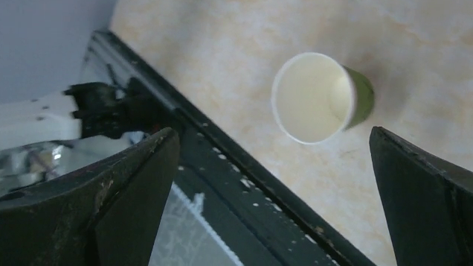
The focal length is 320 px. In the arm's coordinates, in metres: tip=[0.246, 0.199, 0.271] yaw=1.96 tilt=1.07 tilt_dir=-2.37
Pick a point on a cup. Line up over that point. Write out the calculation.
Cup: pixel (323, 94)
Where the gripper would land: (406, 124)
Error right in the picture ≈ -0.097 m
Error up in the picture ≈ 0.035 m
Picture right, in the arm's axes = (cos(yaw), sin(yaw)) = (cos(1.96), sin(1.96)) = (-0.379, 0.925)
Picture up, in the arm's axes = (-sin(yaw), cos(yaw)) = (-0.925, -0.379)
Move = error right · picture right + error up · picture up = -0.097 · (-0.379, 0.925) + 0.035 · (-0.925, -0.379) = (0.004, -0.103) m
New position = tip + move = (0.246, 0.199) + (0.004, -0.103) = (0.250, 0.096) m
Length of the move = √(0.004² + (-0.103)²) = 0.103 m
Lined up before the move (within 0.02 m)? 0.103 ≥ 0.02, so no
